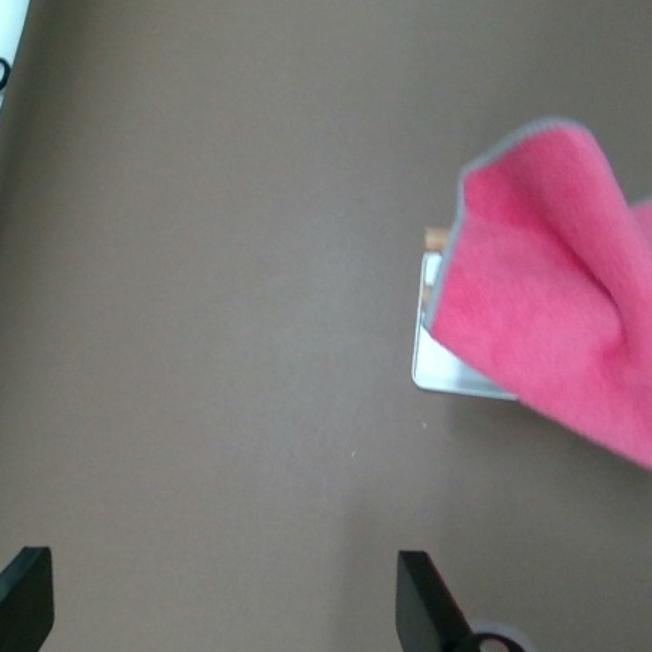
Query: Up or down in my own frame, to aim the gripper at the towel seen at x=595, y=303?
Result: The gripper should go up.
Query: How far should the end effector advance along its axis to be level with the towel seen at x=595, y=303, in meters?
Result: 0.121 m more.
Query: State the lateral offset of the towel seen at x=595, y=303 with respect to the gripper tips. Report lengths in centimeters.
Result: 17.0 cm right, roughly.
